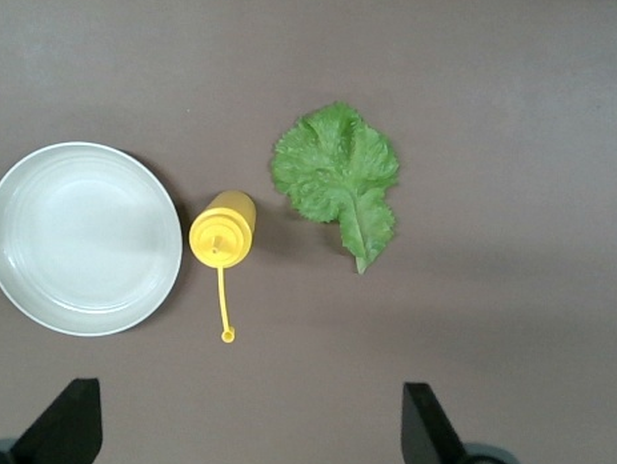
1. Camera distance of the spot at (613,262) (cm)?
approximately 55.4 cm
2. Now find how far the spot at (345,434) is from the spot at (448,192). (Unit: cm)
approximately 28.7 cm
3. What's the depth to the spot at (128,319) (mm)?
approximately 527 mm
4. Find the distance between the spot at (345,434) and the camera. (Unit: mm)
approximately 582 mm
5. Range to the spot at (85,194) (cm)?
approximately 51.8 cm
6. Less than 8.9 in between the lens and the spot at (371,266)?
no
